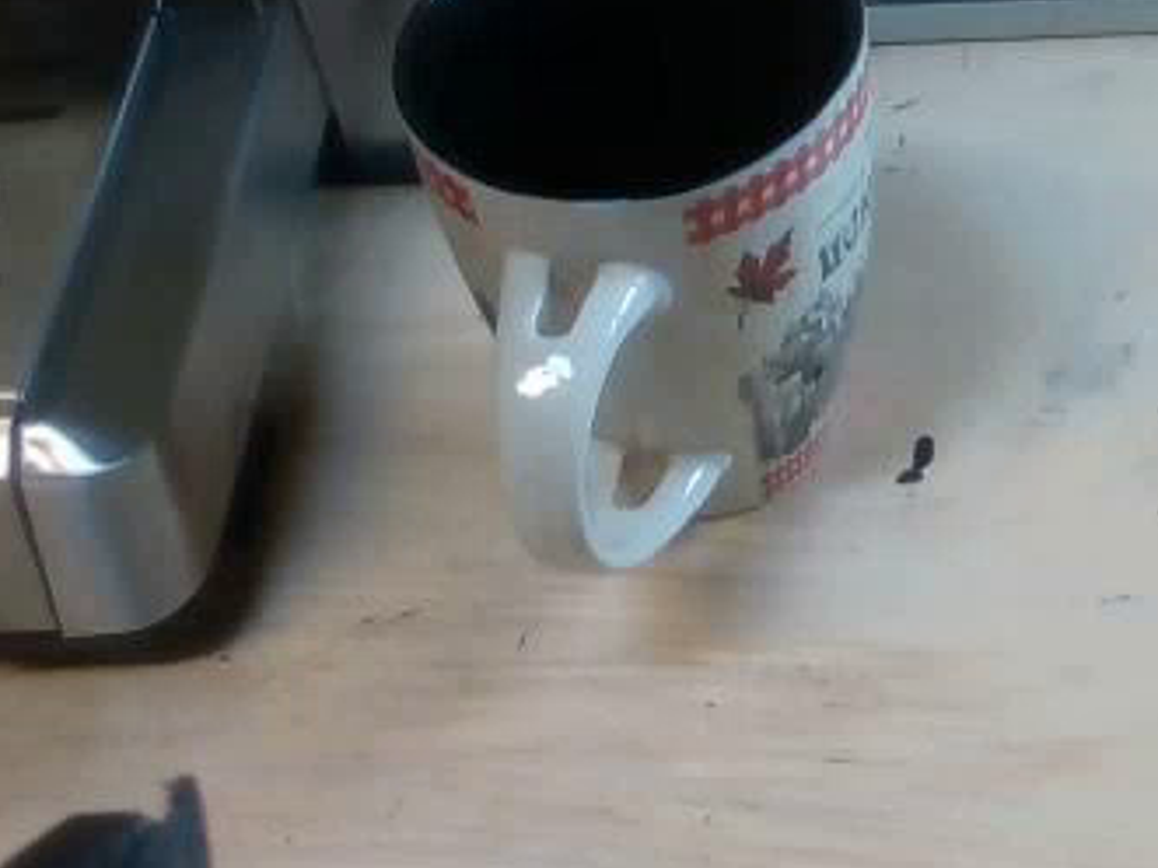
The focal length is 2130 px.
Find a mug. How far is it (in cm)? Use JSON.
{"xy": [631, 78], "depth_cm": 41.5}
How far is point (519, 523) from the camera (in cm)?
35.8
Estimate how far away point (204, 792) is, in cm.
39.7
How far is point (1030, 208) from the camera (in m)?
0.484
